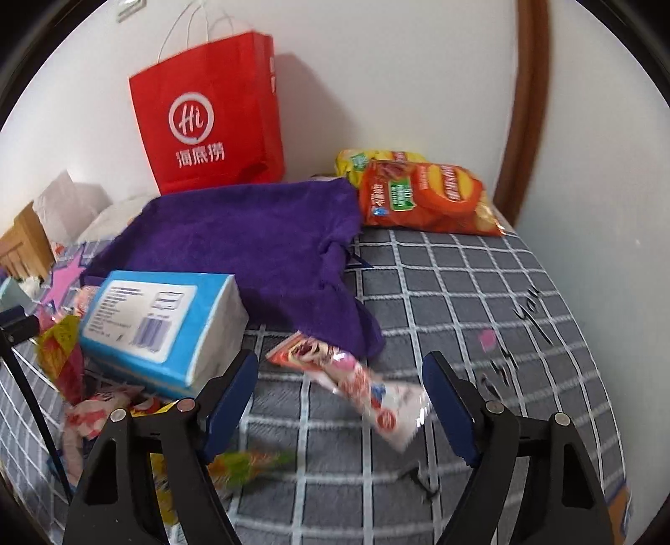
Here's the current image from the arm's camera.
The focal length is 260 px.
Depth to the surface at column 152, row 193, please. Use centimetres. About 46.2 centimetres.
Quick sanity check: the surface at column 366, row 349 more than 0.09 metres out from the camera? Yes
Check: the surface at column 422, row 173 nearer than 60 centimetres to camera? Yes
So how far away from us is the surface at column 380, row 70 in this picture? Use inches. Looks like 13.0 inches.
